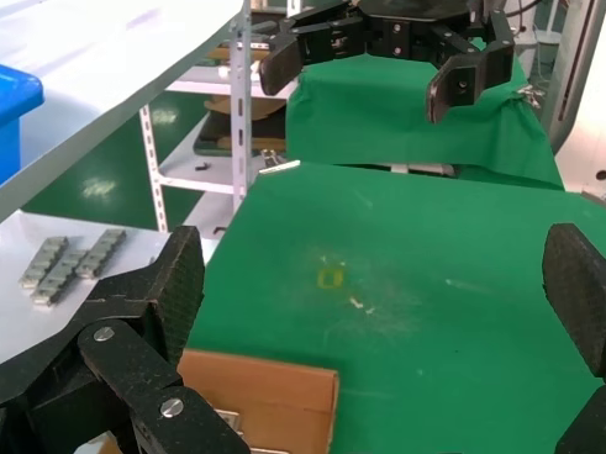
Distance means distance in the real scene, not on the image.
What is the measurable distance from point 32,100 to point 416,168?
4.623 feet

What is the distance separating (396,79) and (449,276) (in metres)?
0.862

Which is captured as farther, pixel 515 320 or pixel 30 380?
pixel 515 320

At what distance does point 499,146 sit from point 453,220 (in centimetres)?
66.4

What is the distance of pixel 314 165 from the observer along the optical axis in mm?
965

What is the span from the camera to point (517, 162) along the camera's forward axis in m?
1.365

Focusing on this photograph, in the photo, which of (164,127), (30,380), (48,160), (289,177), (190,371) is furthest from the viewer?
(164,127)

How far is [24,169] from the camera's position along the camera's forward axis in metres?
0.360

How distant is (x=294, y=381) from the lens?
1.724ft

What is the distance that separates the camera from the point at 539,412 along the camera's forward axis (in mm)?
554

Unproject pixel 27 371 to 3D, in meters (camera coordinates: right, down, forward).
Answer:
(-0.050, 0.027, 0.102)

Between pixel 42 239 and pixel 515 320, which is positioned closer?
pixel 515 320

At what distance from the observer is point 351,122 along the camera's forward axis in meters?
1.488

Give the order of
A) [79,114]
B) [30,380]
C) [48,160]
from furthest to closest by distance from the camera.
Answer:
[79,114] > [48,160] > [30,380]

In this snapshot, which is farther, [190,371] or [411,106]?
[411,106]

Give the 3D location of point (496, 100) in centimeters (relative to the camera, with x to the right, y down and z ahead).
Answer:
(51.4, -33.6, 138.1)

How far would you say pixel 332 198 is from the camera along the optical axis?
874mm

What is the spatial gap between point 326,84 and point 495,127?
473 mm

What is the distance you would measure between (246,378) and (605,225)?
624 mm

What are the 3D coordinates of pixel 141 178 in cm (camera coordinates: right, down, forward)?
(-72.5, -22.3, 246.1)

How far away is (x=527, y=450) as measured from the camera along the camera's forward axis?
20.48 inches

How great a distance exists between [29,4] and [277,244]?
43.8 centimetres

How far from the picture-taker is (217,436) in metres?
0.085
